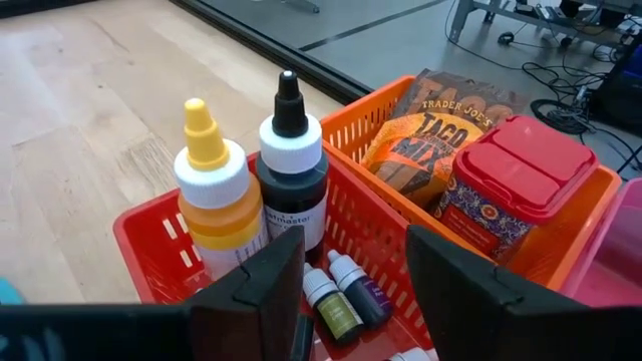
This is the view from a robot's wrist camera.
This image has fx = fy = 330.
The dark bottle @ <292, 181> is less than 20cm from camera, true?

yes

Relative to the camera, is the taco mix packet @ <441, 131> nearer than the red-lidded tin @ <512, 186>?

no

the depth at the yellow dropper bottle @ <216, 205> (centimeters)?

12.3cm from the camera.

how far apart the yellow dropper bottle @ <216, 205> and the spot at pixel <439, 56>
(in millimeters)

Roughly 2468mm.

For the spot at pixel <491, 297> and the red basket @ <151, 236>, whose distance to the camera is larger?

The red basket @ <151, 236>.

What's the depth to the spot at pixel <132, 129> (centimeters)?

Its depth is about 28.6cm.

